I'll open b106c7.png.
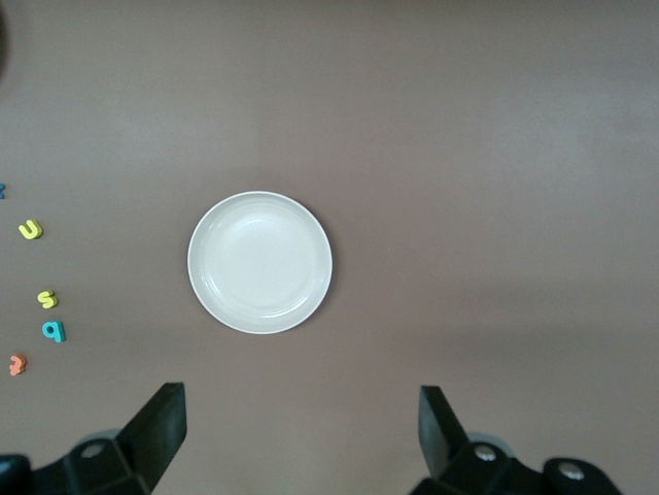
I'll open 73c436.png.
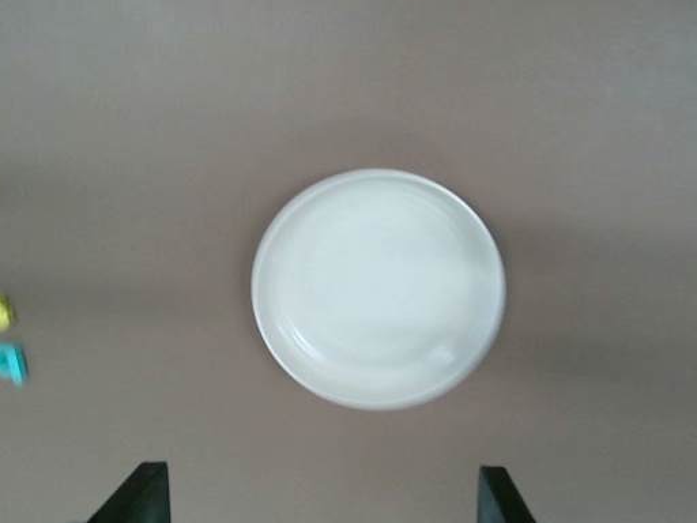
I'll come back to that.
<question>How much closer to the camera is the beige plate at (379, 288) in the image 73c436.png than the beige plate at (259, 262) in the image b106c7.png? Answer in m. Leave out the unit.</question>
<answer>0.131</answer>
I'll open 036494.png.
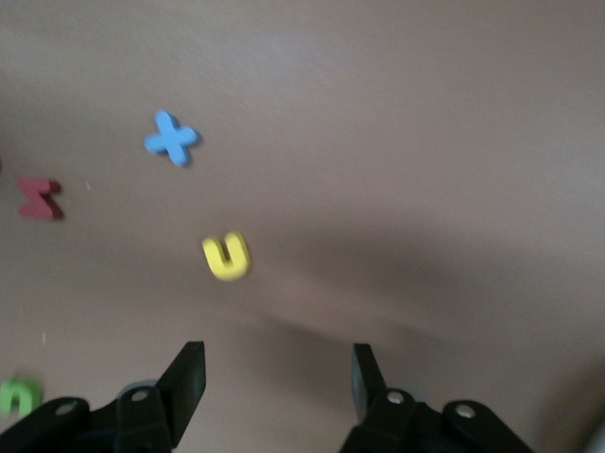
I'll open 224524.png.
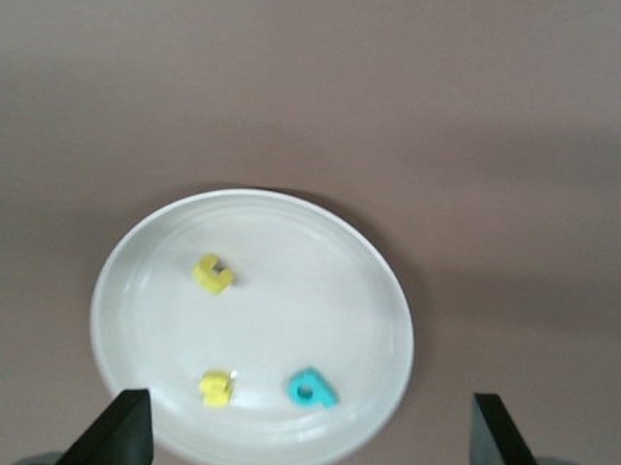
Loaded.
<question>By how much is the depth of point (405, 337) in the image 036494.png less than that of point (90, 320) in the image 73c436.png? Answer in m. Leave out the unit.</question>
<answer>0.232</answer>
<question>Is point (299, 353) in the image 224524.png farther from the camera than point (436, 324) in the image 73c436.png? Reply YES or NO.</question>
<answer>NO</answer>
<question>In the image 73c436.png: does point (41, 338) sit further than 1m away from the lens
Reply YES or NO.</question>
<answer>NO</answer>
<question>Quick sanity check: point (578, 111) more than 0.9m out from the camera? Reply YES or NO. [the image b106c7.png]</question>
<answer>NO</answer>
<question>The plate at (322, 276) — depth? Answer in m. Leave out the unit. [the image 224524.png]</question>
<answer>0.343</answer>
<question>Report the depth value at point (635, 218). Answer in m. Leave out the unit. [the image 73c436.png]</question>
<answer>0.415</answer>
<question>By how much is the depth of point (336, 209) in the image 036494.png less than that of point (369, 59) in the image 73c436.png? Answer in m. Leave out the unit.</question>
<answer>0.177</answer>
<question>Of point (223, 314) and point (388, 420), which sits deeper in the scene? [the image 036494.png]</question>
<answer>point (223, 314)</answer>
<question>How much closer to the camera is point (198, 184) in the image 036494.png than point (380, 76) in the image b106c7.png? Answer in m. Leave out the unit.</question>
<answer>0.313</answer>
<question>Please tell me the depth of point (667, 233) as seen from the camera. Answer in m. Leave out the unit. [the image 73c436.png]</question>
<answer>0.417</answer>
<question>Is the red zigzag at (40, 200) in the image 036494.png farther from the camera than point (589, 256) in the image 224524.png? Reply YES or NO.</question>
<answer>NO</answer>
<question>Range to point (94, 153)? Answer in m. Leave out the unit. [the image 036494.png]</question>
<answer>0.218</answer>
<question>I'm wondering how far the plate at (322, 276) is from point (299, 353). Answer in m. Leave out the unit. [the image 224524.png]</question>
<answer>0.058</answer>
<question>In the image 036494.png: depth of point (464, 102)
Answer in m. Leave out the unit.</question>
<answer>0.200</answer>
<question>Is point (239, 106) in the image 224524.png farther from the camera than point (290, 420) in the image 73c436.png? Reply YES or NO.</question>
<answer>NO</answer>
